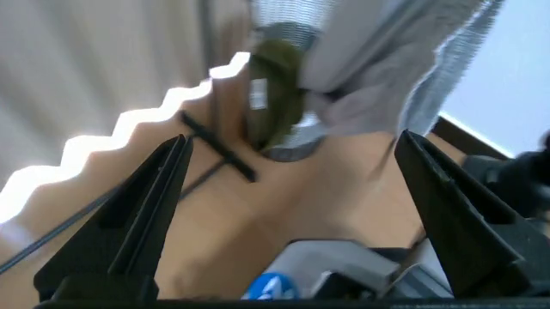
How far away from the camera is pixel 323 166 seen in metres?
1.012

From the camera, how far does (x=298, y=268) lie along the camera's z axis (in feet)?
1.936

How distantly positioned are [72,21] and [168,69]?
324mm

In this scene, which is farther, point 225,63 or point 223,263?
point 225,63

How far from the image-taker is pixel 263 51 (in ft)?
1.769

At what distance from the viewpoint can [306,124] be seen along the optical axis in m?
0.689

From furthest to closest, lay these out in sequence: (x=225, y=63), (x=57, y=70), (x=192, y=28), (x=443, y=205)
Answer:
(x=225, y=63) → (x=192, y=28) → (x=57, y=70) → (x=443, y=205)

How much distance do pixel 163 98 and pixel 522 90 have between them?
1246mm

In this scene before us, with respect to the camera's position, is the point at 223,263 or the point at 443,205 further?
the point at 223,263

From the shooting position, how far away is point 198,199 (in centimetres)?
88.2

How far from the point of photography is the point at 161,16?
0.817 meters

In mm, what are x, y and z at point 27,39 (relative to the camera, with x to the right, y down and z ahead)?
(-542, -255, 612)

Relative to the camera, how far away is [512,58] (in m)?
0.880

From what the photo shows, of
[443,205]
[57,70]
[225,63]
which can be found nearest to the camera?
[443,205]

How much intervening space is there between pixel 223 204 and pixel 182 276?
0.235m

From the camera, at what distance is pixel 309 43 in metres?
0.996

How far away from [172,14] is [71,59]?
1.009 feet

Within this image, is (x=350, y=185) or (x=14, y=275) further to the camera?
(x=350, y=185)

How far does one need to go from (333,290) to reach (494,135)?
930 millimetres

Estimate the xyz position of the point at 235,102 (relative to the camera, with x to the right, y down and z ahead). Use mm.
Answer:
(-147, -207, 1120)

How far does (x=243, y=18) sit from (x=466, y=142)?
3.251ft

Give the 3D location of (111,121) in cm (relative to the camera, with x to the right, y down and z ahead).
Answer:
(-53.0, -10.7, 91.5)

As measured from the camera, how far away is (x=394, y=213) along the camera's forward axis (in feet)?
3.126
